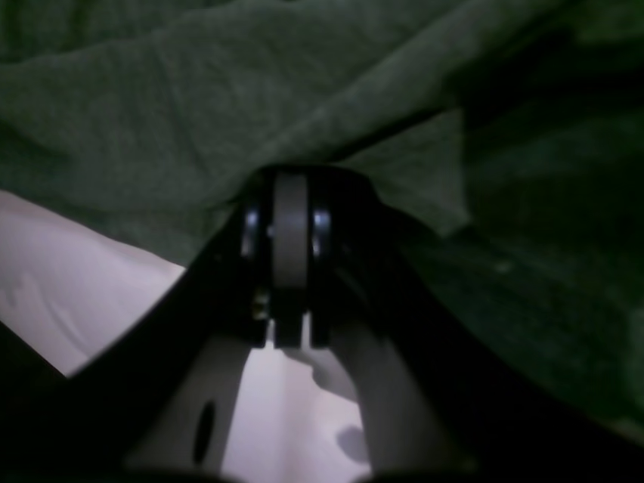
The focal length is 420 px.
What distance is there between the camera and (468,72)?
0.268 ft

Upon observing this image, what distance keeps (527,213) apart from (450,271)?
20mm

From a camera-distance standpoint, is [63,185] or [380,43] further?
[63,185]

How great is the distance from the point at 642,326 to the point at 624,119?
0.04 metres

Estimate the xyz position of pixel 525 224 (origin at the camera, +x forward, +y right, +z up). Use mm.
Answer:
(88, 42, 3)

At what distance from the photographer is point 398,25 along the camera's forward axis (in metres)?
0.09

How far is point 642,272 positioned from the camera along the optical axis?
8.1cm

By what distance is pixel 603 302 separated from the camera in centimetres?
8.5

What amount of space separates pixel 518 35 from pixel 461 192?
31mm

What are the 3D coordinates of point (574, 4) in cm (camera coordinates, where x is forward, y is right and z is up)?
(7.1, 4.2, 4.0)

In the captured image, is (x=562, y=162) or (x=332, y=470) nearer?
(x=562, y=162)

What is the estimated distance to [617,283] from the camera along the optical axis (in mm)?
83

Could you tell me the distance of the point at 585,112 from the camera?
0.08 m

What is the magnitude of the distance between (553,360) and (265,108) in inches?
3.50

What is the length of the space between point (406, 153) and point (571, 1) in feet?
0.12

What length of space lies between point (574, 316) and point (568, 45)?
5.2cm

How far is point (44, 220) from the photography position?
0.731 feet

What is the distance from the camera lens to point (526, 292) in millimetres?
92

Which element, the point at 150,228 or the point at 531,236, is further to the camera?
the point at 150,228

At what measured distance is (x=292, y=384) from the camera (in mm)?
154

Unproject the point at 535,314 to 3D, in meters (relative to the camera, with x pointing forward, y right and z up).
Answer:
(0.092, 0.045, -0.016)
